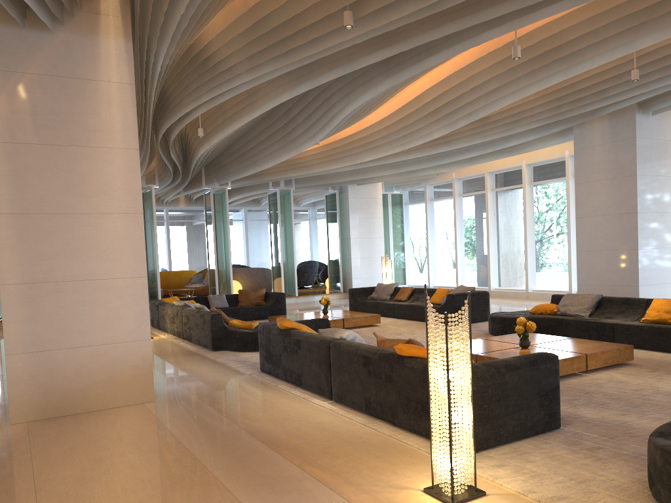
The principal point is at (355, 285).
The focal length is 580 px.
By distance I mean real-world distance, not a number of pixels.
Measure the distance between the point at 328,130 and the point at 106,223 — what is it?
5264mm

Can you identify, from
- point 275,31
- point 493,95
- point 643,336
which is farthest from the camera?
point 493,95

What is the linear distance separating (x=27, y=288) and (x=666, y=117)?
10.1 meters

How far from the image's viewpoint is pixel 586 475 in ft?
11.3

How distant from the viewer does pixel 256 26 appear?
6.21 meters

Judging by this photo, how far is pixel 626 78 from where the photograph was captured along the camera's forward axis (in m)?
8.23

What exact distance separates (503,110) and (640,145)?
7.85 ft

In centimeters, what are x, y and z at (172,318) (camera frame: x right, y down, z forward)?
(-337, 62, 1069)

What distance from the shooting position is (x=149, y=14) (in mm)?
5422

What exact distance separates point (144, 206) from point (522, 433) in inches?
557

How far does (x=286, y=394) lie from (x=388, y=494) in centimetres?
268

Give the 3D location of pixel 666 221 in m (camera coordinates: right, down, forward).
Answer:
(5.46, -1.11, 10.19)

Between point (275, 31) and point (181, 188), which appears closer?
point (275, 31)

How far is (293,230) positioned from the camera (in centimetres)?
1734

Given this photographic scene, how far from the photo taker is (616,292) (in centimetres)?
1020

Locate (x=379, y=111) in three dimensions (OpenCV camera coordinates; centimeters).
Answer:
(45, -331, 1110)

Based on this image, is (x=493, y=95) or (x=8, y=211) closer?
(x=8, y=211)

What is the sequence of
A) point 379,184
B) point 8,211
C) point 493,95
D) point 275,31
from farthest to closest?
point 379,184 > point 493,95 > point 275,31 > point 8,211

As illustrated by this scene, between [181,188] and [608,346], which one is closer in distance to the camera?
[608,346]

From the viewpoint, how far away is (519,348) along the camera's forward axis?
6589 millimetres

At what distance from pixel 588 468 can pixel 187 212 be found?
70.5 feet

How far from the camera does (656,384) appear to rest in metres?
5.53

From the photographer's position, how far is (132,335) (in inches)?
224
